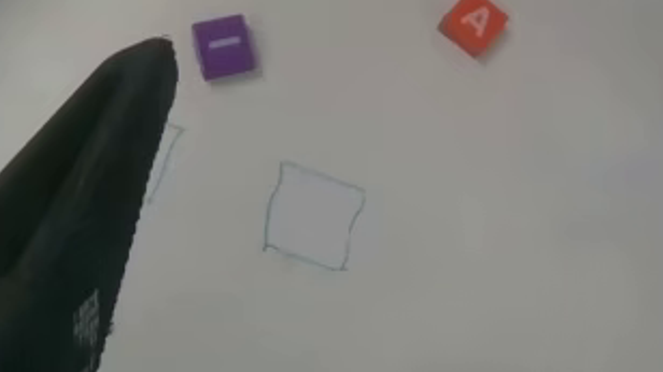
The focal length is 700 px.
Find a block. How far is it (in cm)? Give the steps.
Pixel: (474, 22)
Opposite edges: (455, 45), (492, 3)
Span in pixels = √((492 - 455)² + (45 - 3)²) = 56 px
Real span ≈ 3.4 cm
Depth = focal length × real span / span in pixels = 700 × 3.4 / 56 = 42.5 cm
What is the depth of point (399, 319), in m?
0.383
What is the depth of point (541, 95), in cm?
42.9
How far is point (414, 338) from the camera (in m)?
0.381
